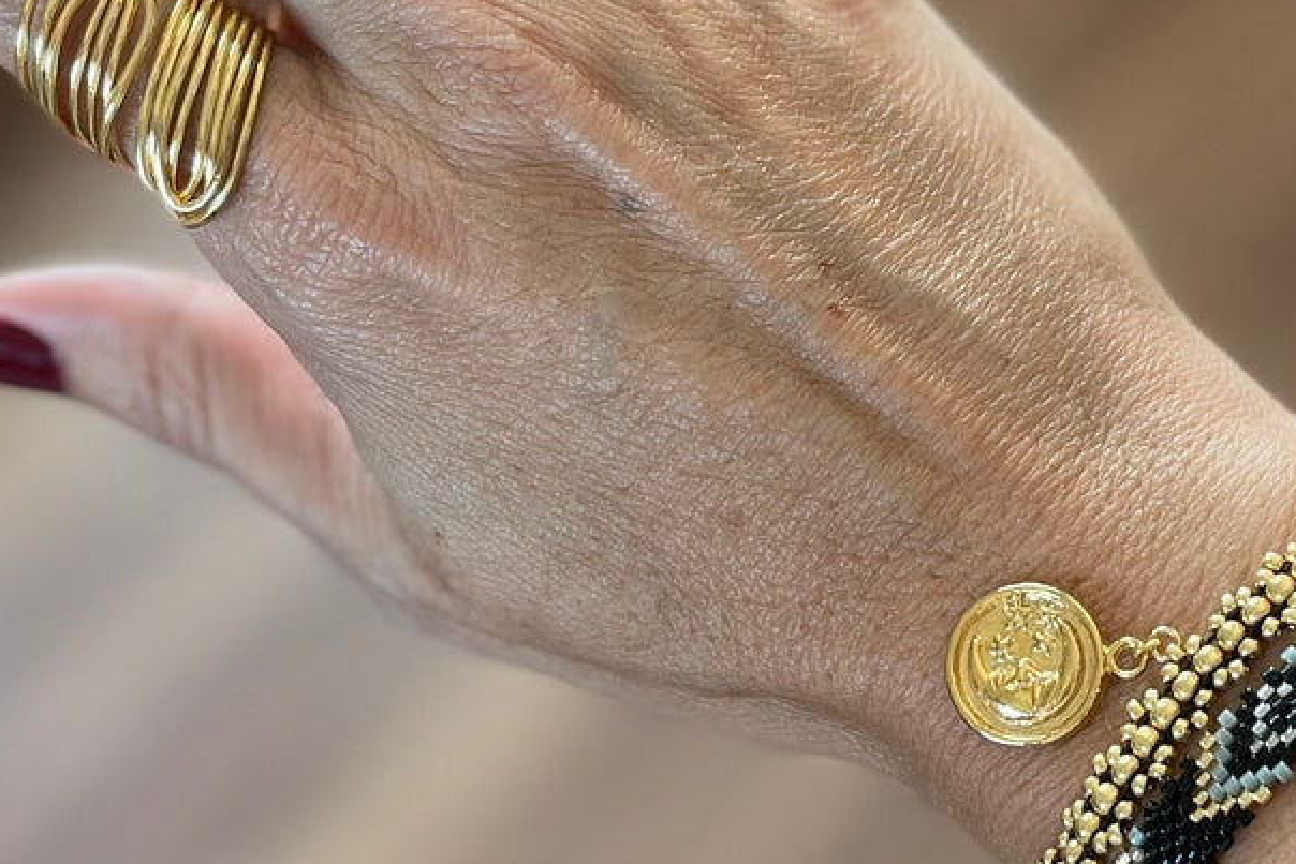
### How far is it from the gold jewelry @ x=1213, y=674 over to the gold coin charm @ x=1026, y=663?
2.1 centimetres

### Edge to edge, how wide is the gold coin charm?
1.7 centimetres

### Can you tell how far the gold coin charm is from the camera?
30.0 centimetres

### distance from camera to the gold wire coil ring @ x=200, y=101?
30.8 centimetres

